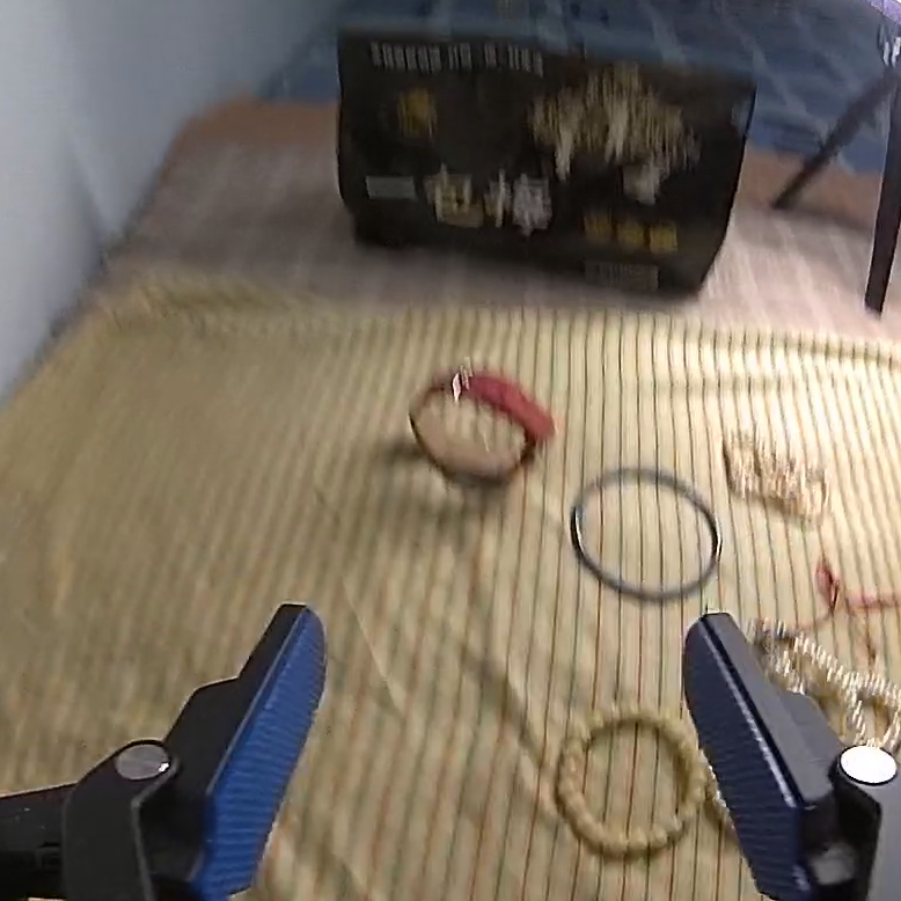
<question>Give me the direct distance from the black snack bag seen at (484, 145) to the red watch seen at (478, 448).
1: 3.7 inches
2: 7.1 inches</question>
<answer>2: 7.1 inches</answer>
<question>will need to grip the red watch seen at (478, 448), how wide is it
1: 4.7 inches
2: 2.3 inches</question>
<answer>2: 2.3 inches</answer>
